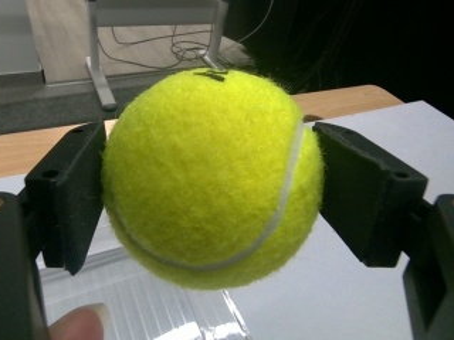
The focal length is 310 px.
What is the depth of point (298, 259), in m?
0.296
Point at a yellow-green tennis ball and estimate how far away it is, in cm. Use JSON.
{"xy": [212, 159], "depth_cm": 6.0}
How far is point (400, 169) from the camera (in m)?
0.075
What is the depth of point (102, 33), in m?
2.278
